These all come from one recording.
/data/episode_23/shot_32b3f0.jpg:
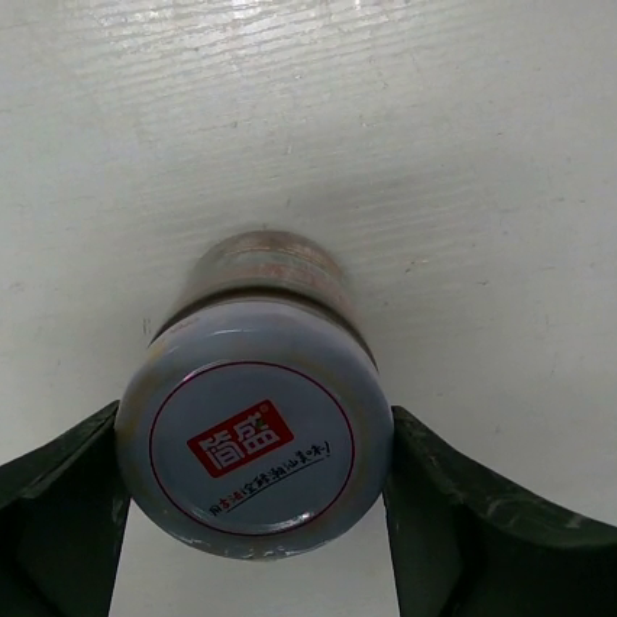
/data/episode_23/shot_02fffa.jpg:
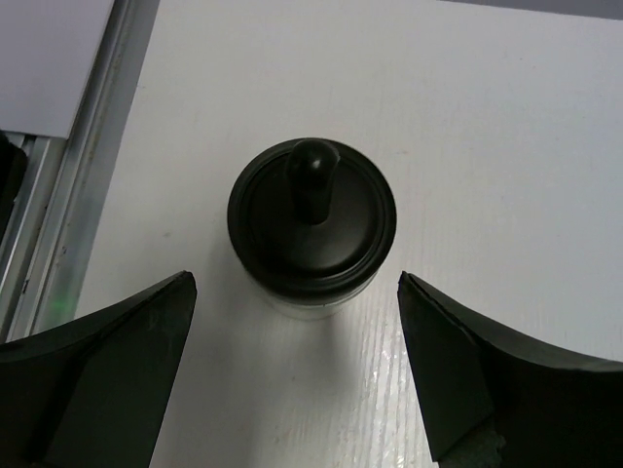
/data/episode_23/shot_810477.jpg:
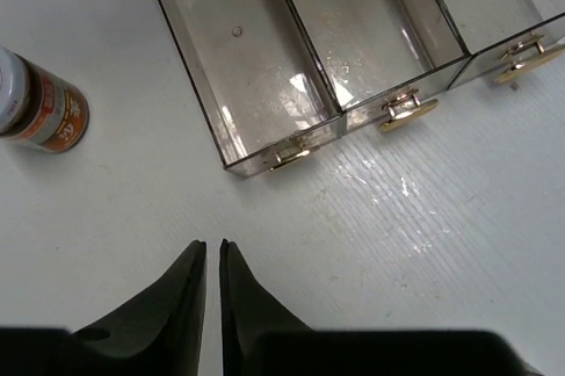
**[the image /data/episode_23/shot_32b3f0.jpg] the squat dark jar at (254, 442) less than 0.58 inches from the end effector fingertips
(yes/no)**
no

